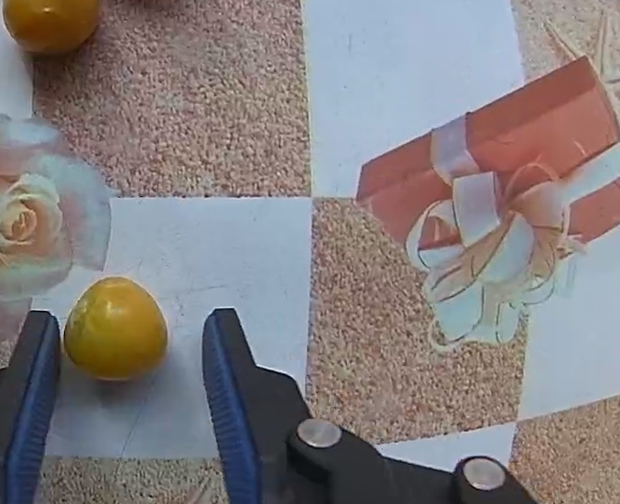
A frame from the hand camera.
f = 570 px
> Judging from the image, how far is the surface at (251, 307) from the surface at (410, 137)?
57 mm.
> What's the as-the-crow-flies distance from the surface at (213, 5) to the surface at (131, 462)?
113 mm.
> the depth at the surface at (131, 462)?
126 mm.
> What's the z-distance of the surface at (213, 5) from the camera?
125 mm.
> Can you tell me which is farther away, the surface at (251, 307) or the surface at (595, 55)?
The surface at (595, 55).
> Is the surface at (370, 108) more distant from the camera than 100 mm?
Yes.
> Estimate depth: the surface at (410, 137).
139 mm.
> Is the surface at (277, 186) at less than 80 mm from the camera?
No.
